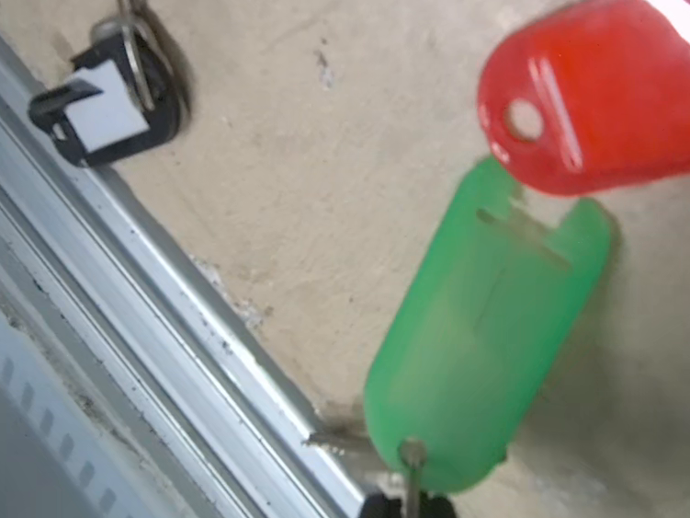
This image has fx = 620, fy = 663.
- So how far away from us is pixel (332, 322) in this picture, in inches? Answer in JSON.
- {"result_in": 5.0}
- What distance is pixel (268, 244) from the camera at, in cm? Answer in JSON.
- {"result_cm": 12.9}
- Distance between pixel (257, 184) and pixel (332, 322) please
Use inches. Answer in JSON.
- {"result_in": 1.2}
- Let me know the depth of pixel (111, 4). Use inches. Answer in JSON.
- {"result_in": 5.0}
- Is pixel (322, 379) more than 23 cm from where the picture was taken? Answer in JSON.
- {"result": false}
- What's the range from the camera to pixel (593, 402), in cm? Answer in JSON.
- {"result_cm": 9.6}
